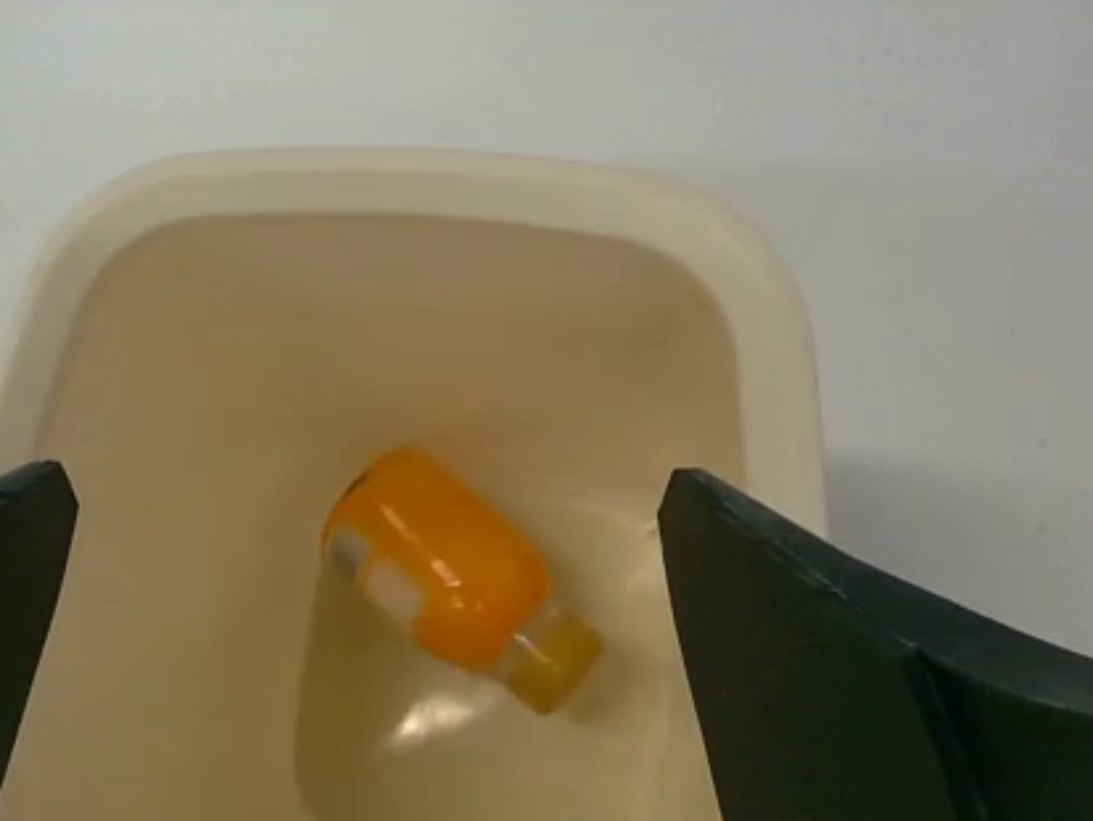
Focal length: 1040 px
For my lab report, what is the width of the bottle at 434,555?
1: 106 millimetres 2: 59 millimetres
Answer: 2
What's the distance to the bottle at 434,555 from the camera position?
1: 810 millimetres 2: 411 millimetres 3: 577 millimetres
Answer: 2
real length of the bottle at 434,555?
1: 250 millimetres 2: 28 millimetres 3: 120 millimetres 4: 58 millimetres
Answer: 3
